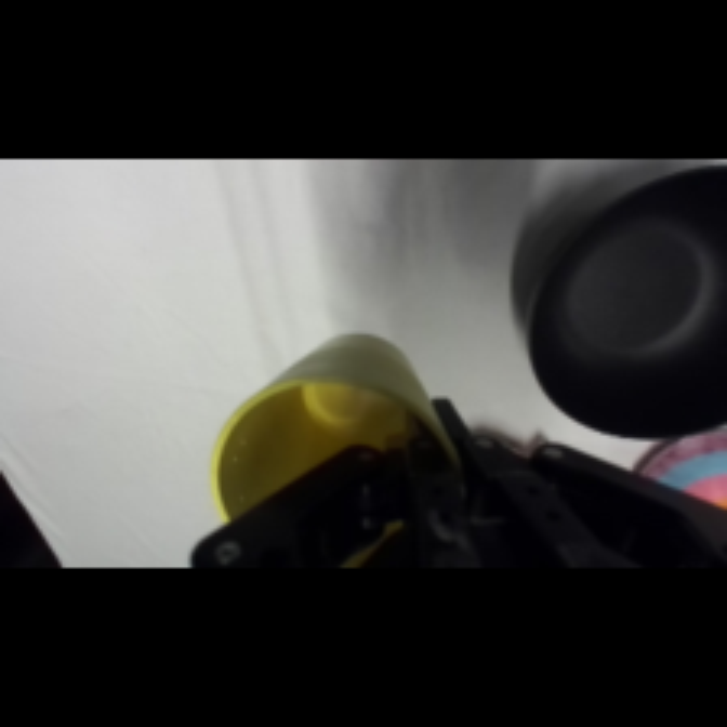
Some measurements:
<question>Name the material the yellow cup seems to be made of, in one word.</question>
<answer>Plastic</answer>
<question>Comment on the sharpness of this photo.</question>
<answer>The photo is soft and somewhat blurry, with little fine detail.</answer>
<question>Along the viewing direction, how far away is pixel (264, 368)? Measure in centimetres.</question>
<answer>About 37.4 centimeters.</answer>
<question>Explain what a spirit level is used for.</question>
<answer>A spirit level is used to check whether a surface is perfectly horizontal or vertical.</answer>
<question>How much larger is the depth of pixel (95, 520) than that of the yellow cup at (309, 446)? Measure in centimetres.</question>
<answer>About 33.0 centimeters.</answer>
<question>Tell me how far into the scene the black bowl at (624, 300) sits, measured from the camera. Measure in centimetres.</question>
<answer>About 29.5 centimeters.</answer>
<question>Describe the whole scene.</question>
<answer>A black gripper is at a tilted yellow cup over a pale, slightly wrinkled surface. A round black bowl-like object is at the upper right, and part of a colorful item with pink and blue areas shows below it at the right edge.</answer>
